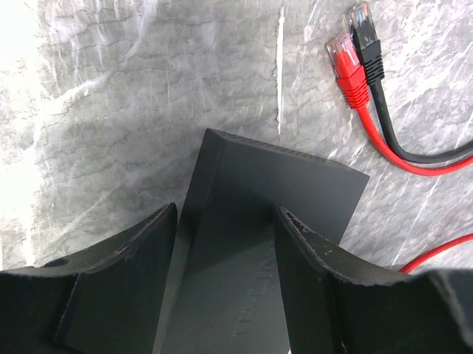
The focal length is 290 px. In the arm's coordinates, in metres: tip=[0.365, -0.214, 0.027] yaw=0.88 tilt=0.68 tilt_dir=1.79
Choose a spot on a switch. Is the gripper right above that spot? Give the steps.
Switch: pixel (251, 221)
Going straight down, the gripper lands at: (224, 213)
Offset right in the image ~ 0.011 m
Offset up in the image ~ -0.002 m
Image right, in the arm's axes = (cos(yaw), sin(yaw)) = (cos(0.88), sin(0.88)) = (0.637, 0.771)
Image up, in the arm's axes = (-sin(yaw), cos(yaw)) = (-0.771, 0.637)
Move = offset right * image right + offset up * image up = 0.011 * (0.637, 0.771) + (-0.002) * (-0.771, 0.637) = (0.009, 0.007) m
Target = tip + move = (0.365, -0.214) + (0.009, 0.007) = (0.374, -0.207) m
Distance to move = sqrt(0.009**2 + 0.007**2) = 0.011 m
Lined up (within 0.02 m)? 0.011 < 0.02, so yes
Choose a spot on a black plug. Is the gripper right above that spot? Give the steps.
Black plug: pixel (363, 33)
Going straight down, the gripper lands at: (224, 213)
Offset right in the image ~ 0.084 m
Offset up in the image ~ 0.089 m
Image right, in the arm's axes = (cos(yaw), sin(yaw)) = (cos(0.88), sin(0.88)) = (0.637, 0.771)
Image up, in the arm's axes = (-sin(yaw), cos(yaw)) = (-0.771, 0.637)
Move = offset right * image right + offset up * image up = 0.084 * (0.637, 0.771) + 0.089 * (-0.771, 0.637) = (-0.015, 0.121) m
Target = tip + move = (0.365, -0.214) + (-0.015, 0.121) = (0.350, -0.093) m
Distance to move = sqrt((-0.015)**2 + 0.121**2) = 0.122 m
Lined up (within 0.02 m)? 0.122 >= 0.02, so no
